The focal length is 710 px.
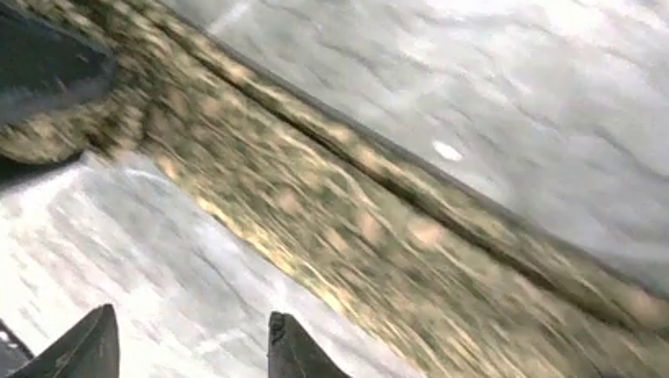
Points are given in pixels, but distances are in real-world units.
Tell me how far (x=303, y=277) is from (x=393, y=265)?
0.100 ft

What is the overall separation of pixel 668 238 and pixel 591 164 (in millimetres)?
19

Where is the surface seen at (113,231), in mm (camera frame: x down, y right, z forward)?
(15, -77, 239)

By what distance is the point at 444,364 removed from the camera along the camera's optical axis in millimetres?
175

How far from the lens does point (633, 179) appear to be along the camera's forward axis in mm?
136

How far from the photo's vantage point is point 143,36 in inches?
7.04

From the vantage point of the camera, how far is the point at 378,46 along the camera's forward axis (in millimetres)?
151

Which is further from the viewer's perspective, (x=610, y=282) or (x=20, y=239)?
(x=20, y=239)

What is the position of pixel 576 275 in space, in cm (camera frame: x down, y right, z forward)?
(1.7, 4.7, 14.8)

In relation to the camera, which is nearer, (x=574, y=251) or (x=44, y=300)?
(x=574, y=251)

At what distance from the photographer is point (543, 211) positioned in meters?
0.149

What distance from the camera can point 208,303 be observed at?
22.8 centimetres

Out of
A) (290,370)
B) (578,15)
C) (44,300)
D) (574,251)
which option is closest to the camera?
(290,370)

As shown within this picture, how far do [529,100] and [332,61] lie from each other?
1.65 inches

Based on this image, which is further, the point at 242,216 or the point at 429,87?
the point at 242,216

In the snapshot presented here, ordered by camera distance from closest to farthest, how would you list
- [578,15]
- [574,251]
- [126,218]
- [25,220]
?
[578,15] < [574,251] < [126,218] < [25,220]

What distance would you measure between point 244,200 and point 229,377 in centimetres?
8.4

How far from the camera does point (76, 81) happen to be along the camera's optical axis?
0.549 feet

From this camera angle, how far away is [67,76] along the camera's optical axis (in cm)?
16.7

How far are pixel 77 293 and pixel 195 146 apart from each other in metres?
0.125

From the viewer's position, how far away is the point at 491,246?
0.156 m

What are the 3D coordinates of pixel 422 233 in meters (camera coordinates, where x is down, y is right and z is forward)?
(0.010, 0.019, 0.161)
